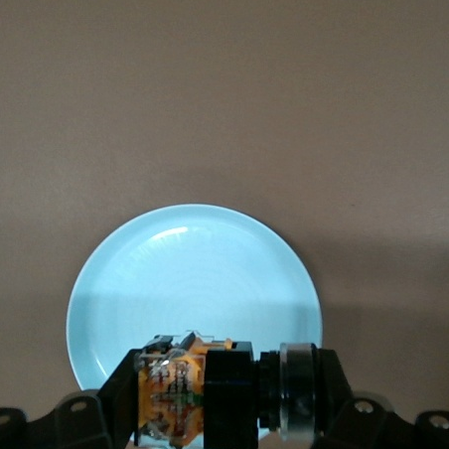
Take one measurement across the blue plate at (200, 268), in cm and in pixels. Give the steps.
Real span ≈ 17.3 cm
Edges: (69, 309), (302, 264)
Span in pixels = √((302 - 69)² + (309 - 264)²) = 237 px
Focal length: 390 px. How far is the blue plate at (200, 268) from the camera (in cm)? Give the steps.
Distance from the camera = focal length · real span / span in pixels = 390 · 17.3 / 237 = 28.5 cm
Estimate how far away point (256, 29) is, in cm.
29.6
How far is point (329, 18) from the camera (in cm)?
29.8
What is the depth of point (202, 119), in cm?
29.6
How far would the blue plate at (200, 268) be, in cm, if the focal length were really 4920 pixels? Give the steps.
Distance from the camera = focal length · real span / span in pixels = 4920 · 17.3 / 237 = 359.1 cm
